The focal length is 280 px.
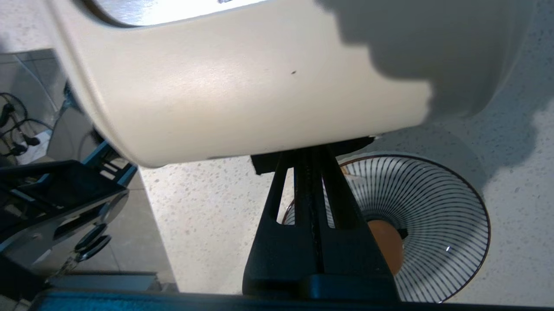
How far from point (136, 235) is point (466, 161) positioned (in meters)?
1.801

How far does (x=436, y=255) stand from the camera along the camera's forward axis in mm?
270

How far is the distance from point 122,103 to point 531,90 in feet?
0.928

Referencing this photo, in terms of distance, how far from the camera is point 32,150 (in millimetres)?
1376

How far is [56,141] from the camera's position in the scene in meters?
1.013

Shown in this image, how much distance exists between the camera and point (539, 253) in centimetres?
27.6

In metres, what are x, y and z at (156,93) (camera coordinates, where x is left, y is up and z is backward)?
(0.031, 0.016, -0.069)

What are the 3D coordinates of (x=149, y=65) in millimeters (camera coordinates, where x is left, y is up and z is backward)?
(31, 22, -68)

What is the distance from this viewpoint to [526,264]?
0.928ft

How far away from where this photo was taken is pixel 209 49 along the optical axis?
0.067 m

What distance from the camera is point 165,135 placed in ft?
0.250

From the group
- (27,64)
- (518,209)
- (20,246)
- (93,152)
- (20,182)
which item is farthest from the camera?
(27,64)

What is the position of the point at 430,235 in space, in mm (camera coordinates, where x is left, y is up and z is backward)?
(-144, -75, -265)

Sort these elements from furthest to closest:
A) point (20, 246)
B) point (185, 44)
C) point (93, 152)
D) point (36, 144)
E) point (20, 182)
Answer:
point (36, 144), point (93, 152), point (20, 182), point (20, 246), point (185, 44)

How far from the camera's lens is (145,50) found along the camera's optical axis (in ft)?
0.220

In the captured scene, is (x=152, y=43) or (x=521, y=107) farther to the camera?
(x=521, y=107)

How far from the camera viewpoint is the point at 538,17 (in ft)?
0.660

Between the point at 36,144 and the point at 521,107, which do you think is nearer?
the point at 521,107

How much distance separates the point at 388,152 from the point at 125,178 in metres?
0.846

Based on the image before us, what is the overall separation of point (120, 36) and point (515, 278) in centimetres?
39.6

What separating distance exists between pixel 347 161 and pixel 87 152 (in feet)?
3.549

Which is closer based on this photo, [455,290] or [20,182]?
[455,290]
